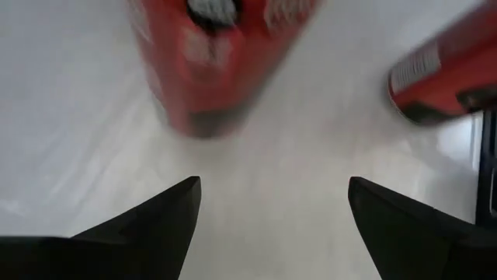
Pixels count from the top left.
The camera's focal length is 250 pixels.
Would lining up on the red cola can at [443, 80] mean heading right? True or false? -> true
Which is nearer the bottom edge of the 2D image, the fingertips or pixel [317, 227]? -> Pixel [317, 227].
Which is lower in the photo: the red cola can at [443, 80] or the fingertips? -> The fingertips.
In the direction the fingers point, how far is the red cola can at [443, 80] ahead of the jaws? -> 7.2 centimeters forward.
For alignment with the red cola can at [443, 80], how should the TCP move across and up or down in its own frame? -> 11.7 centimeters right, 3.8 centimeters up.
